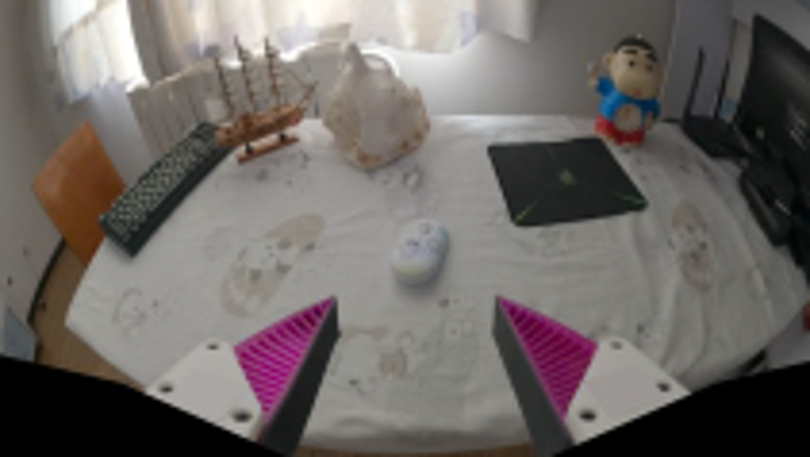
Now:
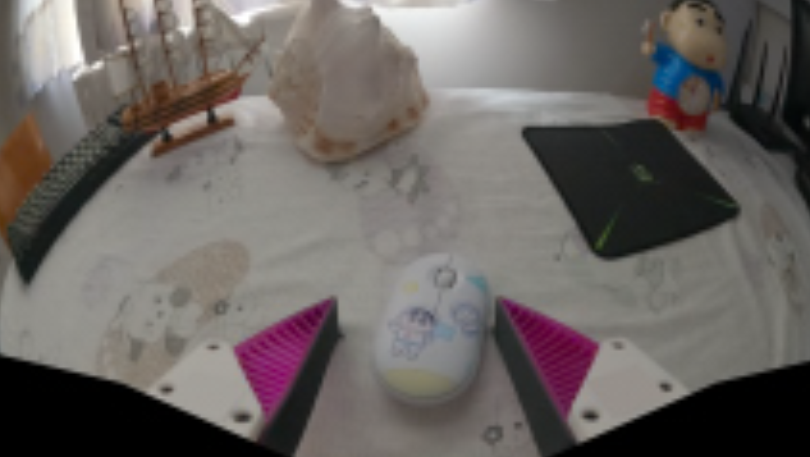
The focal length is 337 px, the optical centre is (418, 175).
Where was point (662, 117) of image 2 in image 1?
[603, 134]
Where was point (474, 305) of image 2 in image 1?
[438, 240]
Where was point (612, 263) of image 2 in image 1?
[524, 229]
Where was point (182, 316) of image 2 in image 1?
[287, 254]
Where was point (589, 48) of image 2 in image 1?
[563, 72]
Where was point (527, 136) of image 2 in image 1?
[491, 151]
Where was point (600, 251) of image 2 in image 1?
[518, 221]
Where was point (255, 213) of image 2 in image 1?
[324, 198]
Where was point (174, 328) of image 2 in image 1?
[282, 261]
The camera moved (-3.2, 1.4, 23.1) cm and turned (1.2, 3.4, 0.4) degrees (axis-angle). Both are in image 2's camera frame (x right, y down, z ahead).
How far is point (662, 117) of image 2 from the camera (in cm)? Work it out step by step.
Same point in image 1: (603, 134)
Lens distortion: too large to triangulate
Estimated depth ~ 41.8 cm
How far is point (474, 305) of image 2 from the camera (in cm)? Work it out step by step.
Same point in image 1: (438, 240)
Lens distortion: too large to triangulate
Estimated depth ~ 18.6 cm
